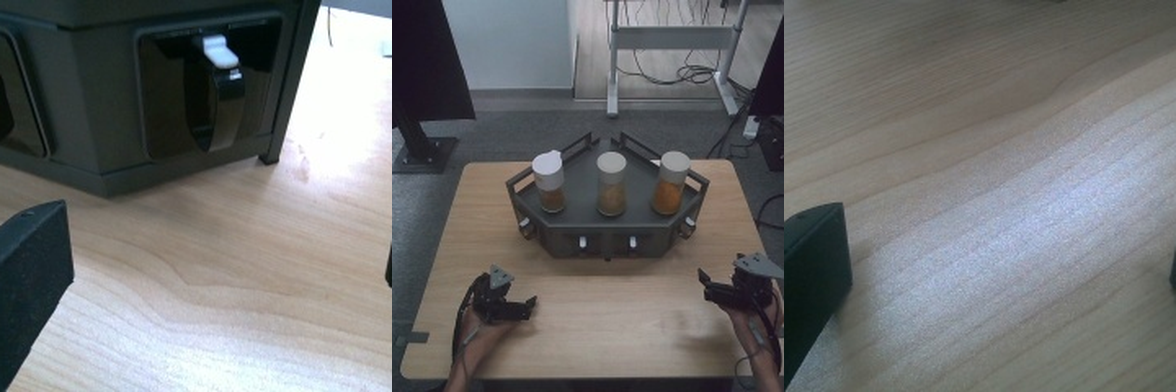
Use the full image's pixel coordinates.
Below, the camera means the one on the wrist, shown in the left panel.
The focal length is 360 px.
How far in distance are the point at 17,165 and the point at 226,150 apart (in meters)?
0.14

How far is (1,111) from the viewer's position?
195mm

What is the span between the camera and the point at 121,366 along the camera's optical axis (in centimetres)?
16.2

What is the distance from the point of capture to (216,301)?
187 millimetres

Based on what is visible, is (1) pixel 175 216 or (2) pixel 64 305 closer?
(2) pixel 64 305

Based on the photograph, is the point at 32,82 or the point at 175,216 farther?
the point at 175,216

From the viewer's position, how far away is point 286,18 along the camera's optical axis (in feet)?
0.60

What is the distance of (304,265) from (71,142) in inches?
5.90

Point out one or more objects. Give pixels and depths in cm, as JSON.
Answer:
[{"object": "white lever", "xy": [219, 51], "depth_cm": 16.9}]

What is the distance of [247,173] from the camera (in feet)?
0.85

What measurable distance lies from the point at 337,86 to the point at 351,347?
10.68 inches

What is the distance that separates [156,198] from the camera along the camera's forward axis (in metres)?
0.24

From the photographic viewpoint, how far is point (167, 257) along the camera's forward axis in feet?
0.67

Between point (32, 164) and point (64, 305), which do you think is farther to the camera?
point (32, 164)

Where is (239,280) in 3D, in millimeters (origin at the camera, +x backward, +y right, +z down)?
(-197, 24, 47)

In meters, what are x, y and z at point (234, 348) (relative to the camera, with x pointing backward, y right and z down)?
(-0.170, 0.019, 0.074)

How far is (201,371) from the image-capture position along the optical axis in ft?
0.53
